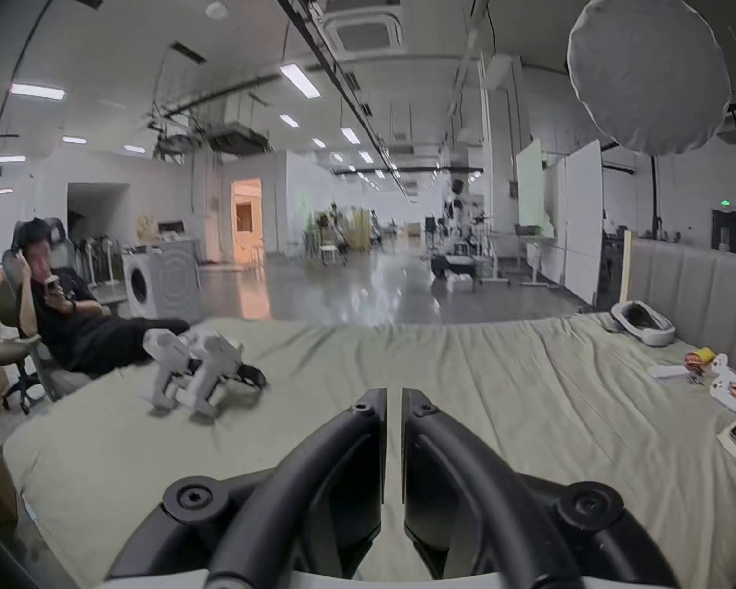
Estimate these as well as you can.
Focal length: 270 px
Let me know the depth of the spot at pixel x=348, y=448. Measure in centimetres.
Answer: The depth is 7.4 centimetres.
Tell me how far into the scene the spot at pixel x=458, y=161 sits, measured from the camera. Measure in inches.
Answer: Approximately 251.2 inches.
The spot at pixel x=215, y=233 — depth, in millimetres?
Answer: The spot at pixel x=215, y=233 sits about 6706 millimetres away.
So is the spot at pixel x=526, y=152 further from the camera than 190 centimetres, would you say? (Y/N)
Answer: Y
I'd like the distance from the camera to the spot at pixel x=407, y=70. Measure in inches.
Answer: 193.4 inches.
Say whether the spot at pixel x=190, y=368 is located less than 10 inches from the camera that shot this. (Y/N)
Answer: N
